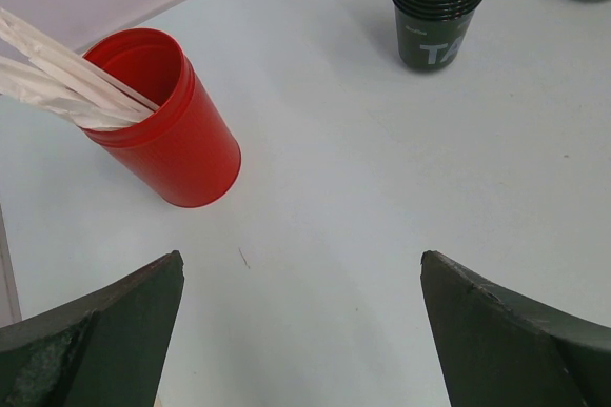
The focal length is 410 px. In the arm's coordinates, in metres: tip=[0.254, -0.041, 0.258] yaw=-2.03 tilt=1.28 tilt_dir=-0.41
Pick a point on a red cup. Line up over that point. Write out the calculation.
Red cup: at (182, 150)
Spot straight below the gripper: (351, 338)
Error right in the image ≈ -0.132 m
Error up in the image ≈ 0.152 m
Image right, in the arm's axes = (cos(yaw), sin(yaw)) = (cos(-2.03), sin(-2.03)) = (-0.443, -0.896)
Image up, in the arm's axes = (-sin(yaw), cos(yaw)) = (0.896, -0.443)
Move = error right * image right + error up * image up = -0.132 * (-0.443, -0.896) + 0.152 * (0.896, -0.443) = (0.195, 0.051) m
Target = tip + move = (0.254, -0.041) + (0.195, 0.051) = (0.449, 0.010) m
Distance to move = sqrt(0.195^2 + 0.051^2) = 0.202 m
Already lined up (within 0.02 m)? 0.202 >= 0.02, so no
